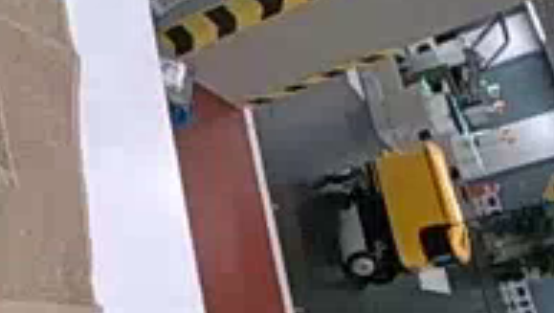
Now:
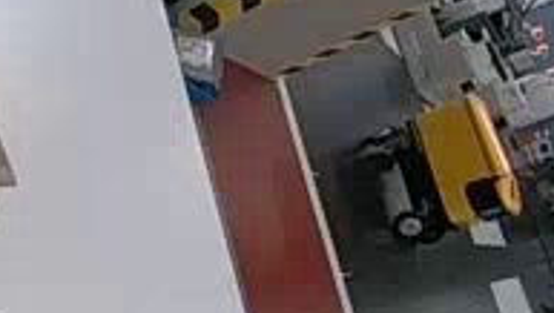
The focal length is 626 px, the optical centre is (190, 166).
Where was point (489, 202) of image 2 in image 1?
[440, 249]
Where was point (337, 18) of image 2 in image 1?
[308, 54]
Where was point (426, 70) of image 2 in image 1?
[387, 115]
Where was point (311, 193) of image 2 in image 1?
[269, 226]
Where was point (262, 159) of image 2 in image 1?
[224, 186]
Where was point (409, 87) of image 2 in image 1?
[370, 130]
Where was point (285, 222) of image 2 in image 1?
[242, 251]
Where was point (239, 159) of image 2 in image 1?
[201, 184]
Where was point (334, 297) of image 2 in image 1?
out of view
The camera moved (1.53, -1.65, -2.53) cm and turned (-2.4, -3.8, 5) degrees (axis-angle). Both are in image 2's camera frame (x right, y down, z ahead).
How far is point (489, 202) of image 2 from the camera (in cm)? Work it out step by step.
Match in image 1: (440, 249)
Lens distortion: small
With the camera's turn undone = (440, 249) rotated by (2.4, 3.8, -5) degrees = (494, 200)
Parallax in x = 494 - 489 = 5 px, too small to triangulate
Depth ~ 360.5 cm
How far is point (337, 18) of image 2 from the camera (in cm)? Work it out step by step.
Match in image 1: (308, 54)
Lens distortion: small
With the camera's turn undone = (308, 54) rotated by (2.4, 3.8, -5) degrees = (341, 13)
Parallax in y = 13 - 18 = -5 px, too small to triangulate
Depth ~ 262.0 cm
